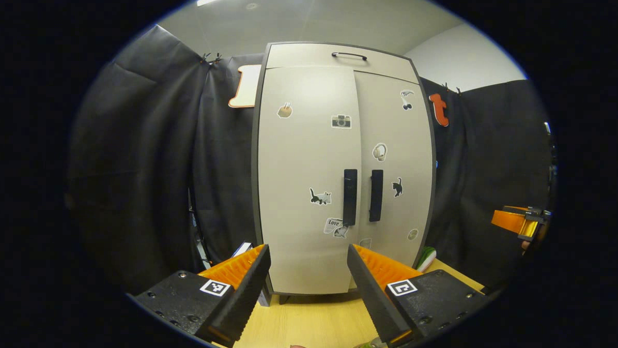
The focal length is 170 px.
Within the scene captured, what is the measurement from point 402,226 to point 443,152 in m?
0.555

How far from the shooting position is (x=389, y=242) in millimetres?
399

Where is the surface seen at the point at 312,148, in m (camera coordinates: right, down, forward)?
(0.009, -0.067, 0.371)

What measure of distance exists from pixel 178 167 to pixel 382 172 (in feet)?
2.463

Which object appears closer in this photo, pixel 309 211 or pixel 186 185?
pixel 309 211

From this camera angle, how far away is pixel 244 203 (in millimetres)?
728

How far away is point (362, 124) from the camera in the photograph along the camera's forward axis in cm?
38.3

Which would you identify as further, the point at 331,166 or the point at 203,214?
the point at 203,214

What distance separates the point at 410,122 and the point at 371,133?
0.137m

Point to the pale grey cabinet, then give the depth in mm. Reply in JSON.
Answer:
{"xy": [341, 167], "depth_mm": 372}

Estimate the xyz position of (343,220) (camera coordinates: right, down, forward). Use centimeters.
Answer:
(8.3, 12.5, 37.1)

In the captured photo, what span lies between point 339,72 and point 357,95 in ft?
0.325

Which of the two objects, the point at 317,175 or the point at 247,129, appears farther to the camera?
the point at 247,129

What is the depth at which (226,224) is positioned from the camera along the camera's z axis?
718 mm

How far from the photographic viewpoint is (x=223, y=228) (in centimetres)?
71.2

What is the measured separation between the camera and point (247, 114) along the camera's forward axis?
692mm

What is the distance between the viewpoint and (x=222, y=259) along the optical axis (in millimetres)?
695

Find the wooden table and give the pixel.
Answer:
(310,323)

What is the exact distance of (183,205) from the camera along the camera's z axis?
1.850 ft
